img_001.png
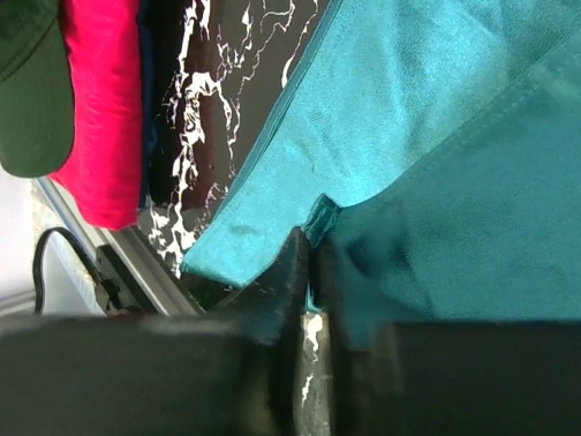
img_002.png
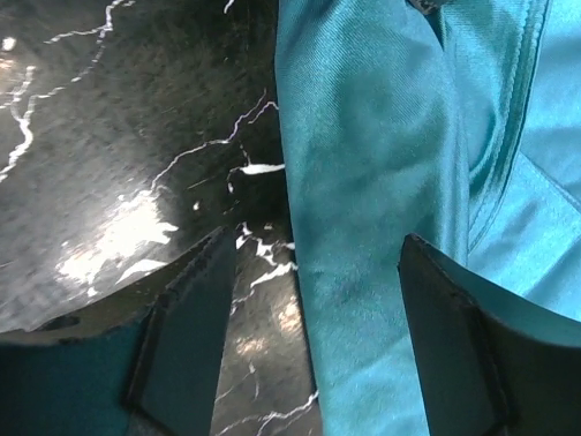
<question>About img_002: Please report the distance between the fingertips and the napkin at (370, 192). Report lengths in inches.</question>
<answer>My estimate: 1.1 in.</answer>
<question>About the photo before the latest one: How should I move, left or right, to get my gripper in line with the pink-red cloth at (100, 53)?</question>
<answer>Left for the pink-red cloth at (100, 53).</answer>
